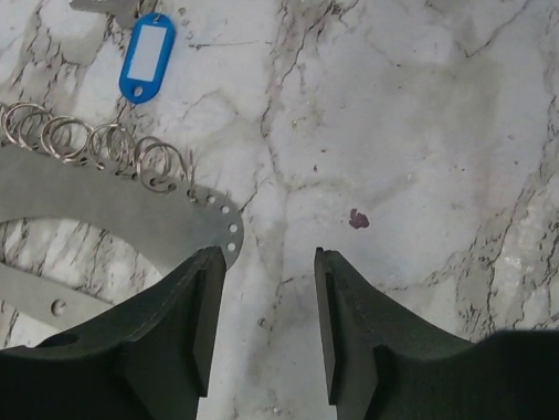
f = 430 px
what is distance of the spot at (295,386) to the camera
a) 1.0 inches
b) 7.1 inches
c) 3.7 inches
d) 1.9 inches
b
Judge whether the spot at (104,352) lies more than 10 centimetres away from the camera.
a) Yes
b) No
b
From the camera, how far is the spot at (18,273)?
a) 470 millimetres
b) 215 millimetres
b
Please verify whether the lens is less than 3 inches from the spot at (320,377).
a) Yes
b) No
b
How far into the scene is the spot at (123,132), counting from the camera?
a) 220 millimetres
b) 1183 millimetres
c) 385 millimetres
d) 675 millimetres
a
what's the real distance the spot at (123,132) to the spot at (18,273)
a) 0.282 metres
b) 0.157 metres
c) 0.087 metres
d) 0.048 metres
c
